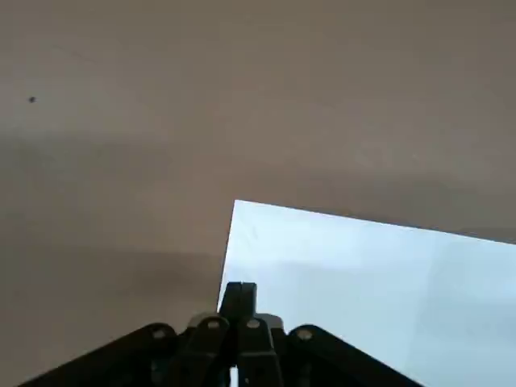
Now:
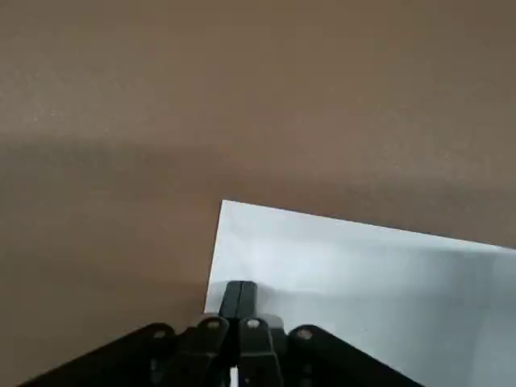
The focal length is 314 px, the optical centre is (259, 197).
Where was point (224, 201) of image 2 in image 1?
[237, 201]
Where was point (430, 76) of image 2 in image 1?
[390, 105]
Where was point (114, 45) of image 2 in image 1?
[154, 82]
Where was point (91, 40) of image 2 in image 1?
[137, 79]
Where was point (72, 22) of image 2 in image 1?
[123, 65]
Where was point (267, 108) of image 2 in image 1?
[269, 129]
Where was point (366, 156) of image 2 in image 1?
[342, 165]
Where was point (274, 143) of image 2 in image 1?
[274, 155]
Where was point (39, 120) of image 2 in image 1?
[98, 139]
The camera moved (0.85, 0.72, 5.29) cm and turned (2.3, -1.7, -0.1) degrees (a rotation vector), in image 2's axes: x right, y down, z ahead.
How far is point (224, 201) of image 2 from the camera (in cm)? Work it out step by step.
Match in image 1: (237, 201)
Lens distortion: small
With the camera's turn undone = (237, 201) rotated by (-2.3, 1.7, 0.1) degrees = (246, 214)
Shift in x = 246 − 224 = 22 px
Pixels from centre = 246 − 259 = -13 px
Depth = (focal length × move right − pixels from centre × move ahead) ÷ shift = (314 × 0.85 − (-13) × 5.29) ÷ 22 = (266.9 − (-68.77)) ÷ 22 = 335.67 ÷ 22 = 15.3 cm
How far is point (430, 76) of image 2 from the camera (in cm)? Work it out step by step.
Match in image 1: (390, 105)
Lens distortion: small
With the camera's turn undone = (390, 105) rotated by (-2.3, 1.7, 0.1) degrees = (400, 118)
Shift in y = 118 − 76 = 42 px
Pixels from centre = 118 − 197 = -79 px
Depth = (focal length × move down − pixels from centre × move ahead) ÷ shift = (314 × 0.72 − (-79) × 5.29) ÷ 42 = (226.08 − (-417.91)) ÷ 42 = 643.99 ÷ 42 = 15.3 cm
